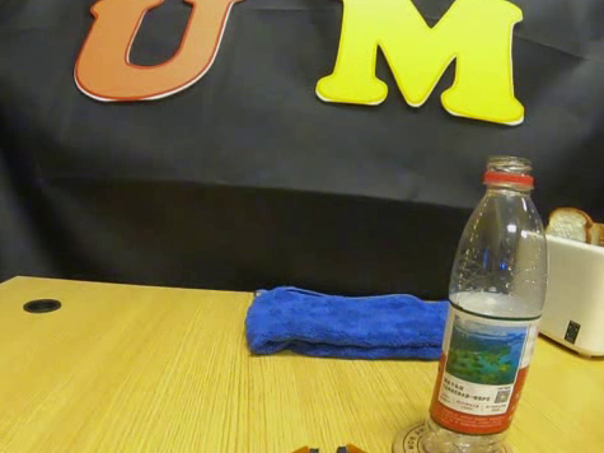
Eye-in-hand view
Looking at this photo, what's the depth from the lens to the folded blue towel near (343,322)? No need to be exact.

17 inches

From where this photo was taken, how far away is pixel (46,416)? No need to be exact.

9 inches

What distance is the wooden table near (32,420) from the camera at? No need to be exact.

8 inches

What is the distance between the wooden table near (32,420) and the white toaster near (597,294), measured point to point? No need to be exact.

23 inches

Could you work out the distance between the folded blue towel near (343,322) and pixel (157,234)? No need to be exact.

14 inches

